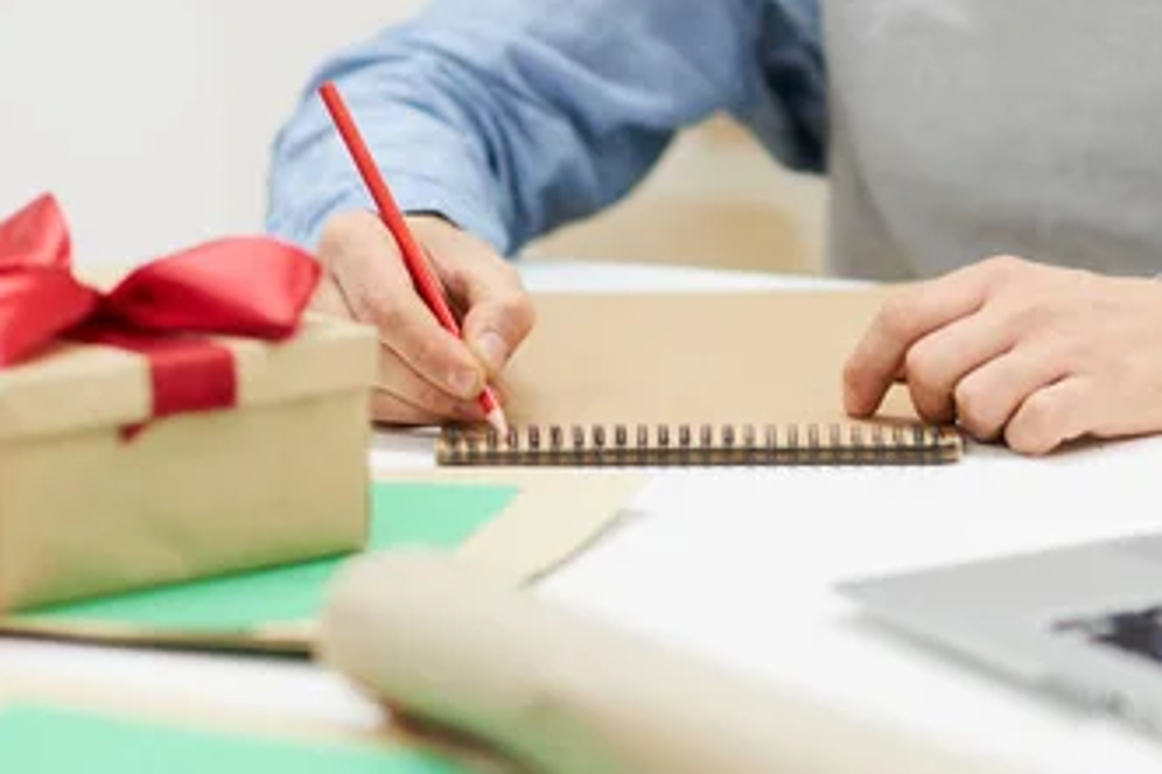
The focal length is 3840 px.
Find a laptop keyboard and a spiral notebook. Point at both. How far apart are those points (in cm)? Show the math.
Laptop keyboard: at (1153, 632), depth ≈ 127.7 cm
Spiral notebook: at (694, 387), depth ≈ 169.2 cm
Difference in the image plane ≈ 18.0 cm
Depth difference = 169.2 - 127.7 = 41.5 cm
Distance = √(difference in the image plane² + depth difference²) = √(18.0² + 41.5²) = 45.2 cm
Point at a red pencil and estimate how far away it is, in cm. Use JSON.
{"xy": [404, 236], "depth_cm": 168.9}
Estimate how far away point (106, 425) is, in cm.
132.0
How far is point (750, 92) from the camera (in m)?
2.348
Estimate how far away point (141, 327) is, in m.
1.369
